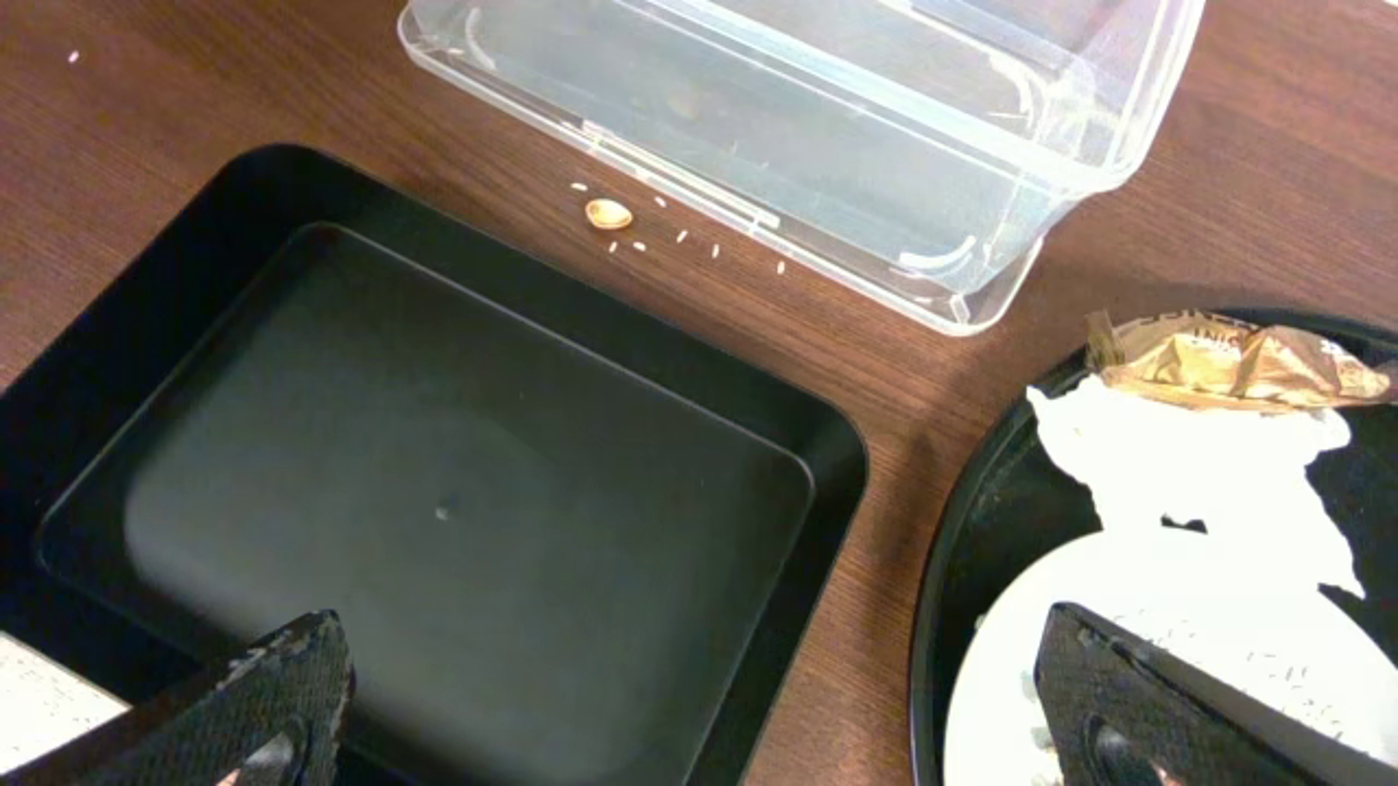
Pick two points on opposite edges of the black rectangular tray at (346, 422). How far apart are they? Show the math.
Actual span: about 27.2 cm
Opposite edges: (55, 344), (774, 698)
Apparent span = sqrt((774 - 55)^2 + (698 - 344)^2) = 801 px
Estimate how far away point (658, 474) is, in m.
0.28
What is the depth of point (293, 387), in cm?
28.2
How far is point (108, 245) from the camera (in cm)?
29.8
